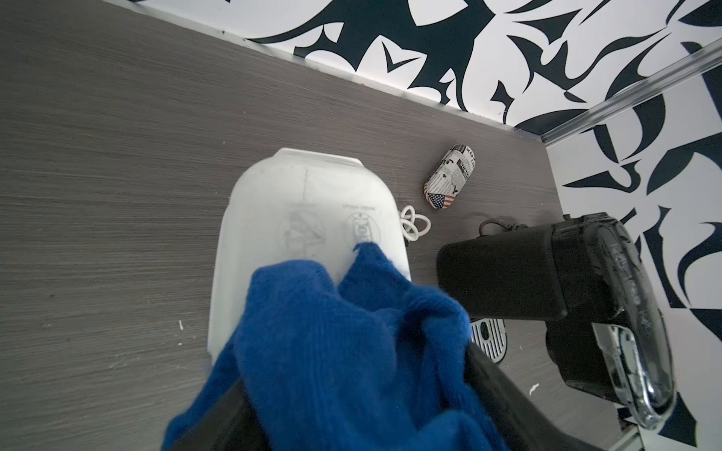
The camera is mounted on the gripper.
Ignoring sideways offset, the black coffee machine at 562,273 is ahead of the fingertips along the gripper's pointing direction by seventeen centimetres.
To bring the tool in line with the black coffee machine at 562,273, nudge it right.
